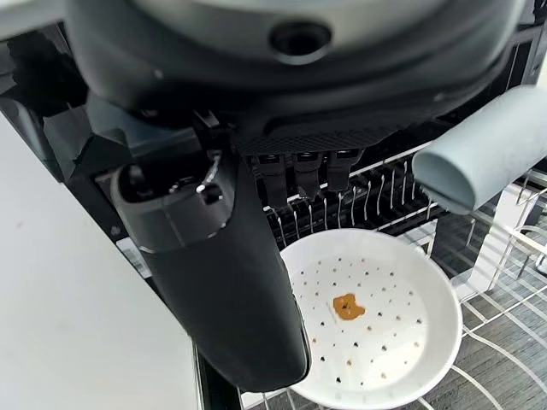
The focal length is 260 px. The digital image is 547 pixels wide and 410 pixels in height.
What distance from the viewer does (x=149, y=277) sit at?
28.7 centimetres

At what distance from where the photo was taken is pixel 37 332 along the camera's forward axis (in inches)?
11.00

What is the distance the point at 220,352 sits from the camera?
79 mm

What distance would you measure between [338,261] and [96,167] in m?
0.278

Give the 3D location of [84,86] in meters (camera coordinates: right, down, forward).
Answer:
(-0.131, -0.090, 0.182)

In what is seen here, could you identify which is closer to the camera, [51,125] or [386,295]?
[51,125]

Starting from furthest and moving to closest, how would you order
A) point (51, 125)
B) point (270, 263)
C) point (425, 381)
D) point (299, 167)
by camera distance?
point (425, 381), point (51, 125), point (299, 167), point (270, 263)

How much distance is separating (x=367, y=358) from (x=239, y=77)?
310 mm

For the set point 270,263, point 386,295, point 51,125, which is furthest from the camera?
point 386,295

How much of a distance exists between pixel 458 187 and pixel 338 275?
0.163 meters

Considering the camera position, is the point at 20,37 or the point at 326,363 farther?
the point at 326,363

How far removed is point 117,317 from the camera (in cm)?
30.4

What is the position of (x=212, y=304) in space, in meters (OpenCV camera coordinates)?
(-0.015, 0.023, 0.067)

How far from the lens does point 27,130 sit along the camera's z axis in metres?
0.185

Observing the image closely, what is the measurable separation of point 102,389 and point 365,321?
359 millimetres

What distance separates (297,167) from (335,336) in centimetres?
23.1

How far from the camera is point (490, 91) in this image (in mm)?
305

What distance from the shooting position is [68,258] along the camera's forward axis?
25.1 centimetres

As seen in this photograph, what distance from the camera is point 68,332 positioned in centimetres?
29.2

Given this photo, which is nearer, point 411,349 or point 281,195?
point 281,195

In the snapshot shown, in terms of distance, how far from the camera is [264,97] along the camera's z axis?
0.049 m

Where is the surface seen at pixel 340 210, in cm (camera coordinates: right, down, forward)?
(9.3, -0.6, 34.6)

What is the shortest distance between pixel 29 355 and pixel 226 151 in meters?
0.388
